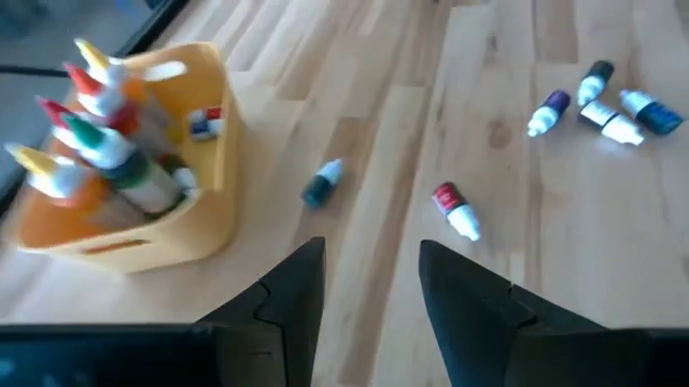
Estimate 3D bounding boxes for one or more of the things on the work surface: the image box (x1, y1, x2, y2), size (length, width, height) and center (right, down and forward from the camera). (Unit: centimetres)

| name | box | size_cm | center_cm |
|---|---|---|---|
| purple small bottle | [528, 89, 571, 137] | [4.7, 1.8, 2.0] | [17.6, -6.5, 30.0] |
| blue small bottle | [301, 159, 343, 209] | [5.1, 1.7, 1.7] | [-1.6, -0.8, 30.5] |

